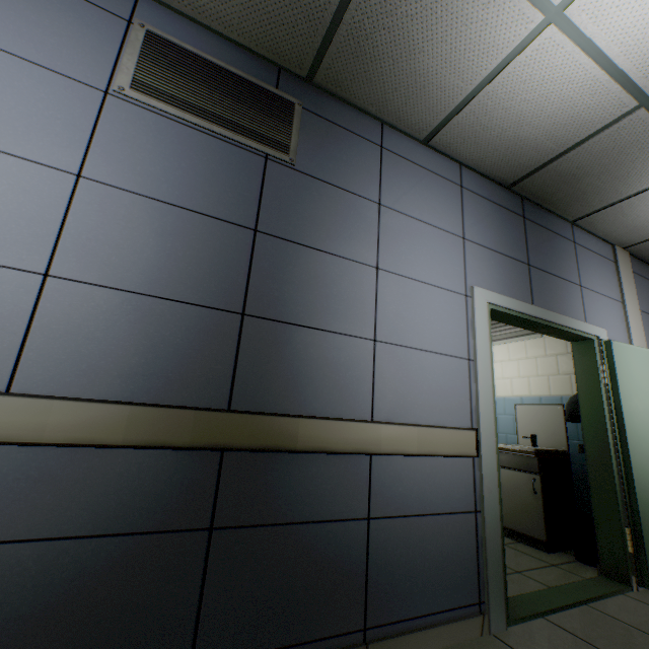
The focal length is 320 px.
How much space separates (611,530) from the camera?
2.76m

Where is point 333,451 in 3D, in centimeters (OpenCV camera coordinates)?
(4, 66, 167)

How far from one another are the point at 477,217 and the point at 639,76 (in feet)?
3.81

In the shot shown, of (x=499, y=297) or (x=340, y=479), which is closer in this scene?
(x=340, y=479)

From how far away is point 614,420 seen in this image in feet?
9.62

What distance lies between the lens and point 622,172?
2.71 metres

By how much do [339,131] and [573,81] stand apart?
4.89 ft

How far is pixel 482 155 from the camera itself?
2.65m

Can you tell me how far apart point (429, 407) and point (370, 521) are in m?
0.76

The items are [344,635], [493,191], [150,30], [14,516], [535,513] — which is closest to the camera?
[14,516]

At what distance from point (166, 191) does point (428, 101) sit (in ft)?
6.06

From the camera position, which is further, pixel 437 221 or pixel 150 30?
pixel 437 221

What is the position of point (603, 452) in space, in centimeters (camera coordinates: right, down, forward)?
(250, 115, 290)

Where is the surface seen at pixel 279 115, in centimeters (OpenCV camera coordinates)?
(-28, -131, 202)

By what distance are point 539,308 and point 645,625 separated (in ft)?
7.29

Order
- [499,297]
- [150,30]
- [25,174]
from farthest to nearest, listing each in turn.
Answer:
[499,297] > [150,30] > [25,174]

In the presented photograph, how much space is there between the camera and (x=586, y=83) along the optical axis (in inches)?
80.6

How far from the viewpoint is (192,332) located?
1542mm

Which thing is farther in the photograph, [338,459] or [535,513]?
[535,513]

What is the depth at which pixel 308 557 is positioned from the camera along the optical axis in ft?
5.13

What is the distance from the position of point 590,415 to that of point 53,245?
4.18m

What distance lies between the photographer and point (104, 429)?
1.27 m

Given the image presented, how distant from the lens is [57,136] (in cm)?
146
